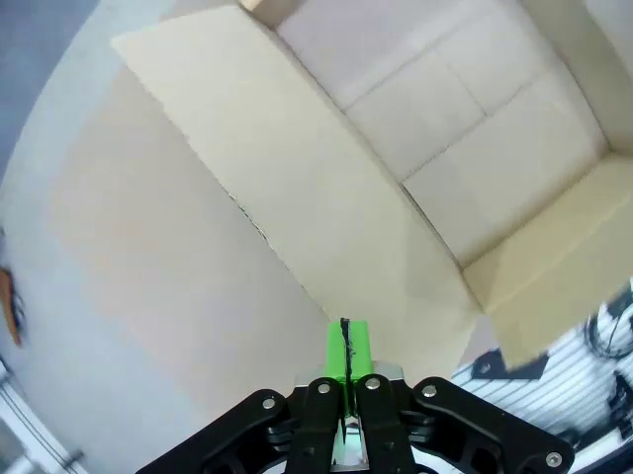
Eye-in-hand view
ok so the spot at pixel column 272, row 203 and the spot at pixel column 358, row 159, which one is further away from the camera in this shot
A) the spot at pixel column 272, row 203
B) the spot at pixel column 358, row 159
B
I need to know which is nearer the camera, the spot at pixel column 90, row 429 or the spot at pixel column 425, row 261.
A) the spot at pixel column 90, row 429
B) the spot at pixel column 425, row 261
B
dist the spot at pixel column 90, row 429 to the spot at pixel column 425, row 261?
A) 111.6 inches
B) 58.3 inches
A
